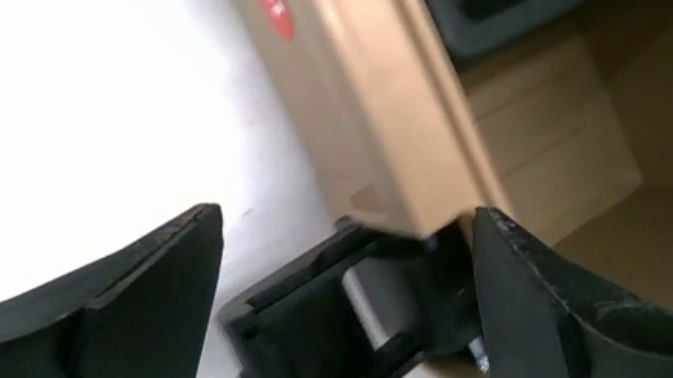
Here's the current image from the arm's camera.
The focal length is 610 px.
The lateral shift required before the jaws line up with the black latch is 1.0 cm to the left.
